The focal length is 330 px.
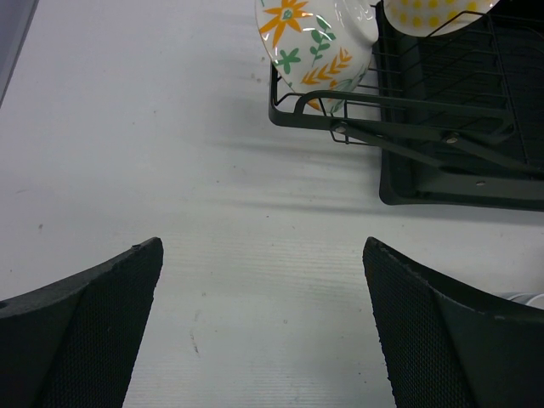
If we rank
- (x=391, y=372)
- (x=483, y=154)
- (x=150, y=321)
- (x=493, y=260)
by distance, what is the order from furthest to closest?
(x=493, y=260) → (x=150, y=321) → (x=483, y=154) → (x=391, y=372)

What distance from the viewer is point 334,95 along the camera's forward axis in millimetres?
237

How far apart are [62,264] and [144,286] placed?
0.286 meters

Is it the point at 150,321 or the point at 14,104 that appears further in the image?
the point at 14,104

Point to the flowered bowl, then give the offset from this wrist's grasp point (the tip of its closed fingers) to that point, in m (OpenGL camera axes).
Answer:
(313, 42), offset (0.034, 0.142, -0.088)

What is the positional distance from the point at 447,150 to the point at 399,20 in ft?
0.488

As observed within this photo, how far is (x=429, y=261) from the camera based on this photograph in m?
0.403

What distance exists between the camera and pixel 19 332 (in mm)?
66

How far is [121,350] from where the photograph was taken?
11.0 centimetres

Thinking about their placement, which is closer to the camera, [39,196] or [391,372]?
[391,372]

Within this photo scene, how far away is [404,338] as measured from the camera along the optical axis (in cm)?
10.5

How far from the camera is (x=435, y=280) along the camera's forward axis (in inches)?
3.77

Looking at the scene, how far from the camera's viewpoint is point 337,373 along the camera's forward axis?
1.157 ft

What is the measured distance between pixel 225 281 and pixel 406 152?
22.9 centimetres

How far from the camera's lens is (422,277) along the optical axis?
0.099 metres

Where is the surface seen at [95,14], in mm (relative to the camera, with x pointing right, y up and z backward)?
(-251, 264, -451)

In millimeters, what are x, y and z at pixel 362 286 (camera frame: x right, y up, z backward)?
(99, -92, -384)

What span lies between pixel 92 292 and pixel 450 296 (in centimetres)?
9.7
